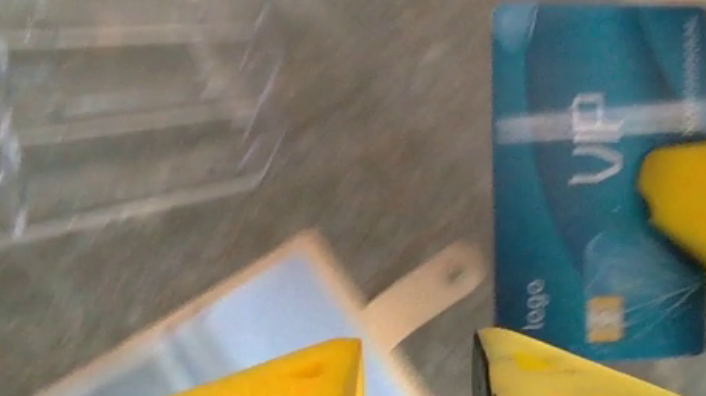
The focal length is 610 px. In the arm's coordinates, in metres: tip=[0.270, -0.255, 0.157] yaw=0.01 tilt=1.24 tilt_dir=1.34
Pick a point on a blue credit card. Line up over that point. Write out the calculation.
Blue credit card: at (599, 83)
Going straight down, the gripper lands: below the picture
Gap right in the picture ≈ 0.039 m
Gap up in the picture ≈ 0.069 m
Picture right, in the arm's axes = (cos(yaw), sin(yaw)) = (cos(0.01), sin(0.01)) = (1.000, 0.010)
Picture up, in the arm's axes = (-sin(yaw), cos(yaw)) = (-0.010, 1.000)
Move = gap right · picture right + gap up · picture up = 0.039 · (1.000, 0.010) + 0.069 · (-0.010, 1.000) = (0.038, 0.069) m
New position = tip + move = (0.270, -0.255) + (0.038, 0.069) = (0.308, -0.186) m
Distance to move = √(0.038² + 0.069²) = 0.079 m
Already lined up (within 0.02 m)? 0.079 ≥ 0.02, so no
